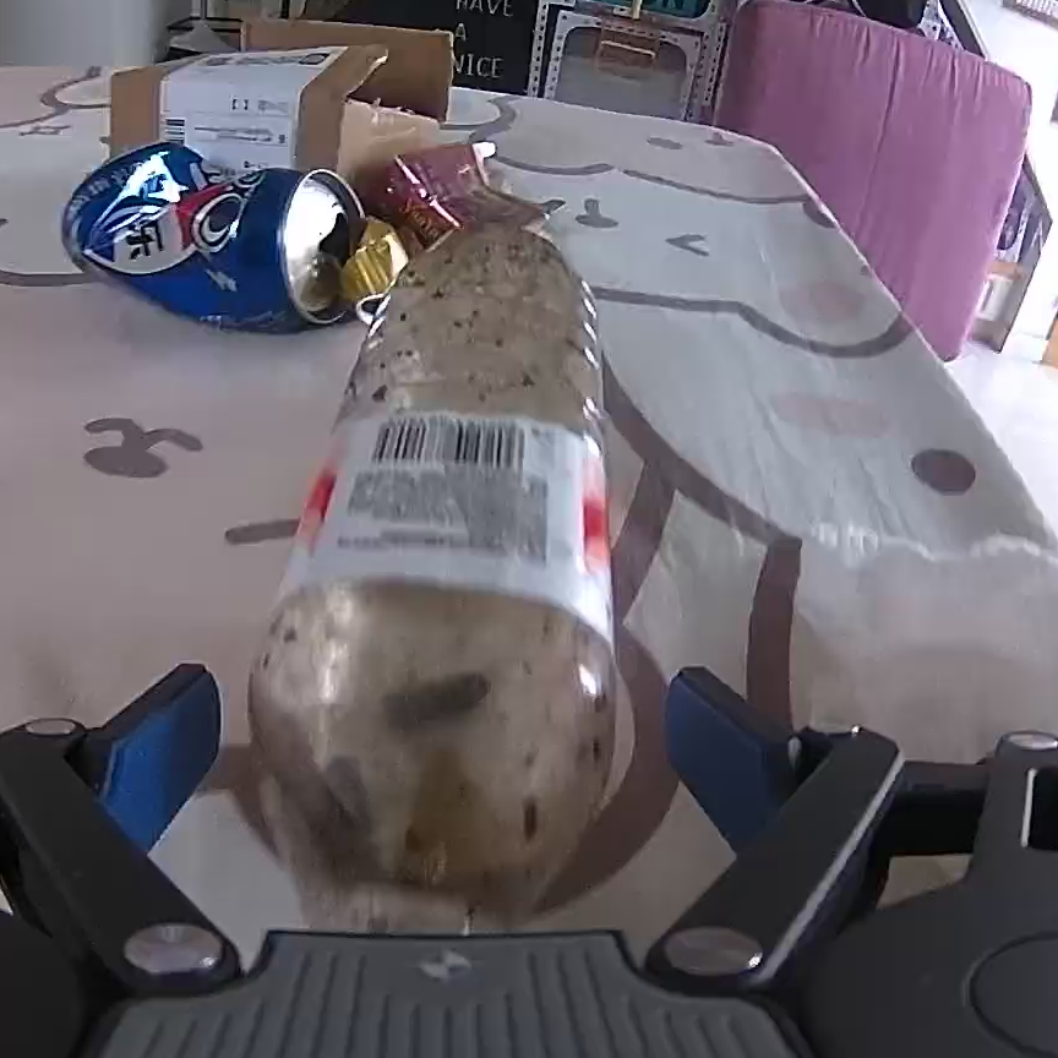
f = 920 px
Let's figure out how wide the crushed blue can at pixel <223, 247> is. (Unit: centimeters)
Somewhere near 5.3 cm.

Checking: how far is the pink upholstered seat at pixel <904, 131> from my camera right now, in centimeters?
That's 171.4 cm.

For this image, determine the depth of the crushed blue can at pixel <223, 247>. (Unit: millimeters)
Approximately 290 mm.

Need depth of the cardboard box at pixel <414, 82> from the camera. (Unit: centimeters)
I'd estimate 38.4 cm.

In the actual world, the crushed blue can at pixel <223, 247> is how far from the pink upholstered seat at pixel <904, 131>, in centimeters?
roughly 190.3 cm

